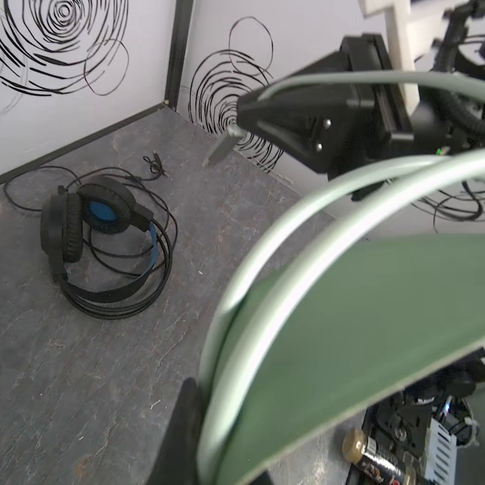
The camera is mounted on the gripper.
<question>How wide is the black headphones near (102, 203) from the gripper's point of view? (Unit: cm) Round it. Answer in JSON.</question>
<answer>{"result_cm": 18}</answer>
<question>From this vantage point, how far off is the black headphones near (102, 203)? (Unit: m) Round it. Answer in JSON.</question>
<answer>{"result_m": 0.52}</answer>
